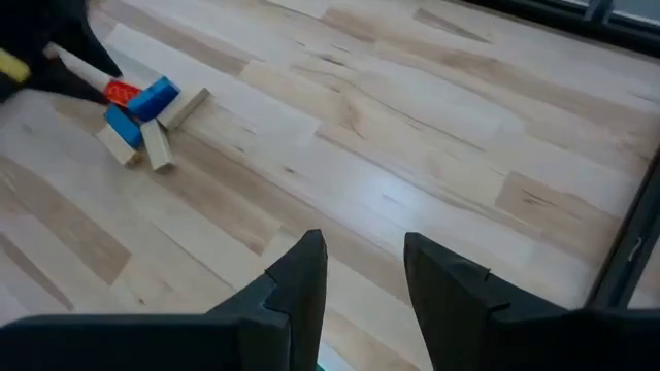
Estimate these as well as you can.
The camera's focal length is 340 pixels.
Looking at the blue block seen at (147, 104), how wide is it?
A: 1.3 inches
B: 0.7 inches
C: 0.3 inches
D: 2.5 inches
A
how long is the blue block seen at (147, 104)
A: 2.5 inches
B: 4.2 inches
A
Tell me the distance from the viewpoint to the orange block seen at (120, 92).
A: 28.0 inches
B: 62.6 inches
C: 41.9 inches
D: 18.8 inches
D
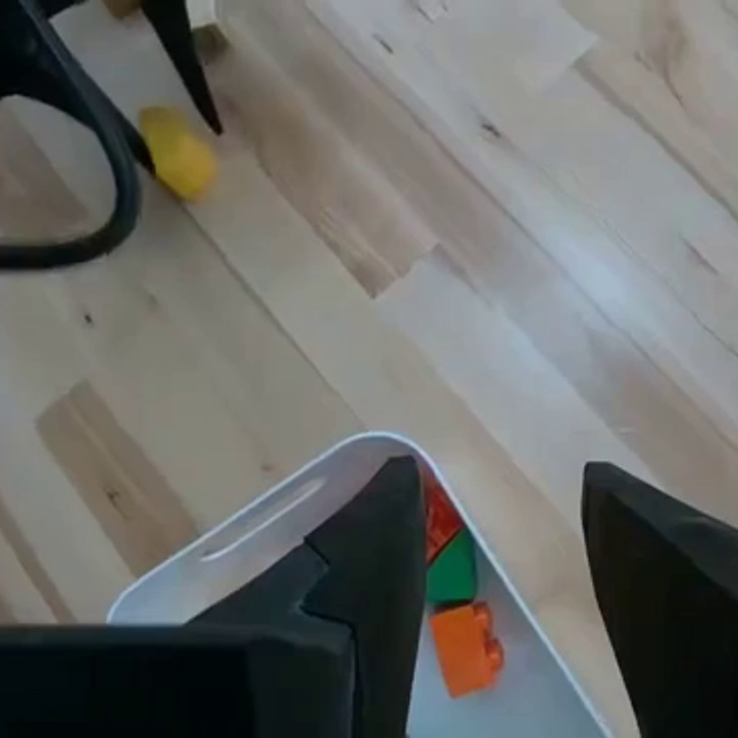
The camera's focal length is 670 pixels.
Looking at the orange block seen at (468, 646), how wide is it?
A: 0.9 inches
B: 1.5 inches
A
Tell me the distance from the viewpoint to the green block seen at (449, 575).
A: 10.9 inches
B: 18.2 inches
A
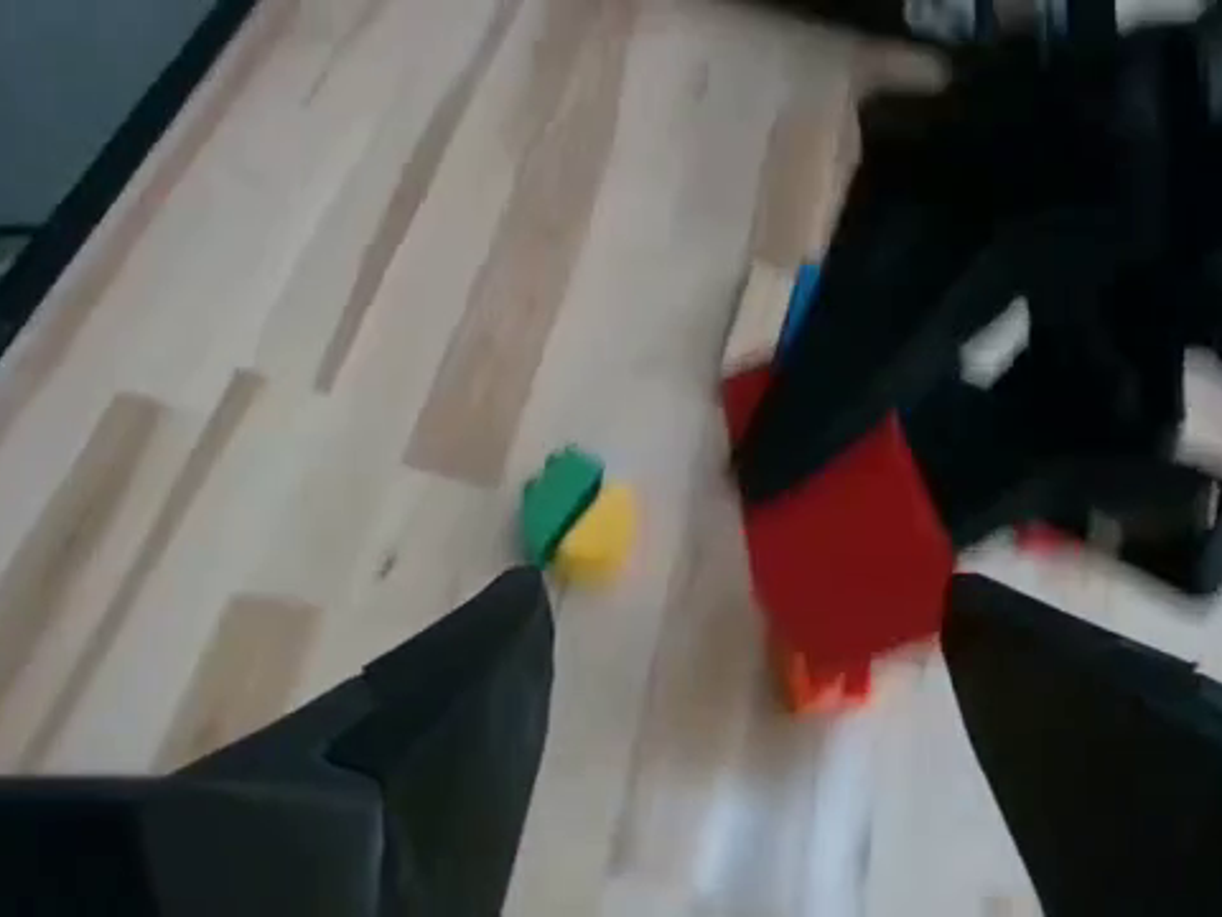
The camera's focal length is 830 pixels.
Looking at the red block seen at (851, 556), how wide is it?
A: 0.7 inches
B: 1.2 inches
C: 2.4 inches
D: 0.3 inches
B
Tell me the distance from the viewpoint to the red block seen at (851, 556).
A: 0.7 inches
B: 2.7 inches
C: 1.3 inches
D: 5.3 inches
D
